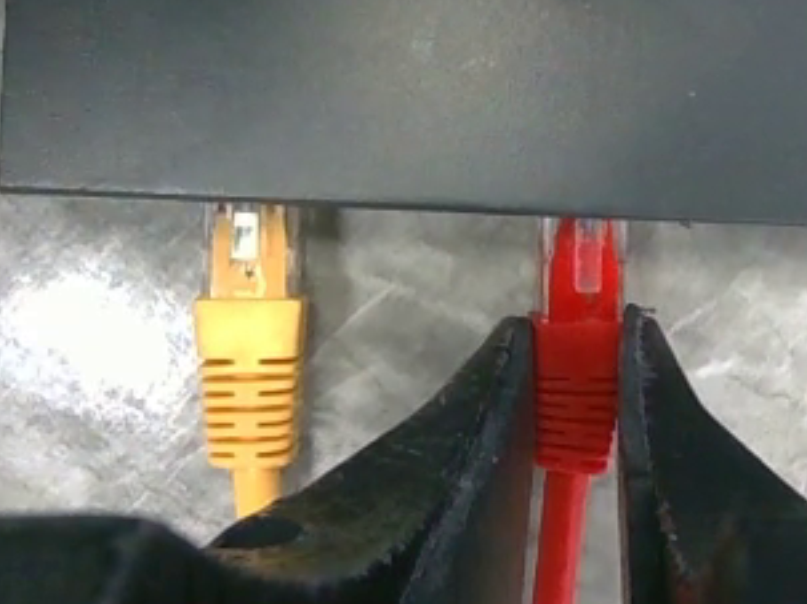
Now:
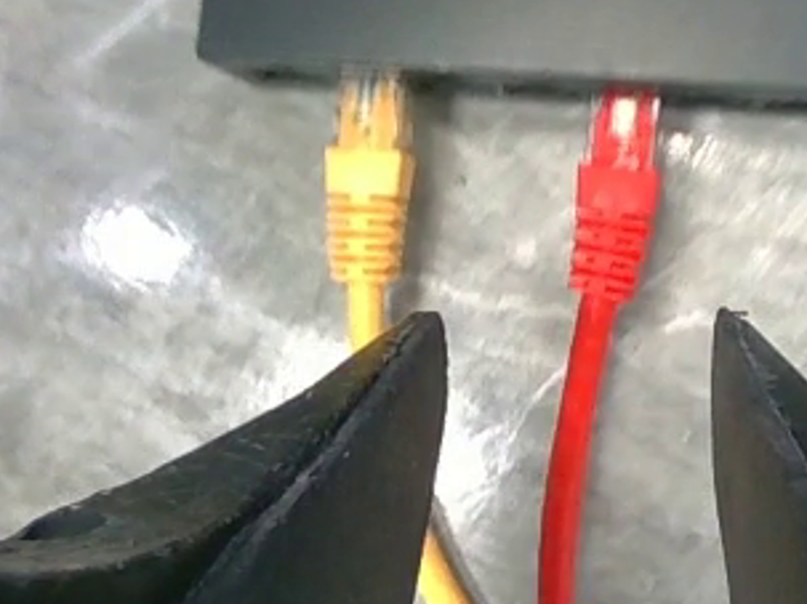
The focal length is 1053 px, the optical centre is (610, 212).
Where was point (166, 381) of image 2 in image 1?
[48, 395]
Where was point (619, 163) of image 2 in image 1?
moved
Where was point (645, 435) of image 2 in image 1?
hidden
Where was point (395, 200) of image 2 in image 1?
moved
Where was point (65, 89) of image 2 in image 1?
out of view
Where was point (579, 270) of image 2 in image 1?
moved
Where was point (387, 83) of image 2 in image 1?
moved
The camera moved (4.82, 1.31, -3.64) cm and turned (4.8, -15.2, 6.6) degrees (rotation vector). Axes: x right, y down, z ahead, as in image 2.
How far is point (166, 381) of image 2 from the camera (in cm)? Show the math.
In image 1: (48, 395)
Lens distortion: small
Corrected for the turn = (48, 395) rotated by (-4.8, 15.2, -6.6) degrees = (388, 510)
Shift in x = 388 - 166 = 222 px
Pixels from centre = 388 - 610 = -222 px
Depth = (focal length × move right - pixels from centre × move ahead) / shift = (1053 × 4.82 - (-222) × (-3.64)) / 222 = (5075.46 - 808.08) / 222 = 4267.38 / 222 = 19.2 cm
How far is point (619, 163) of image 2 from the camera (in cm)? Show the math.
In image 1: it moved, so can't triangulate
Estimated depth ≈ 17.4 cm
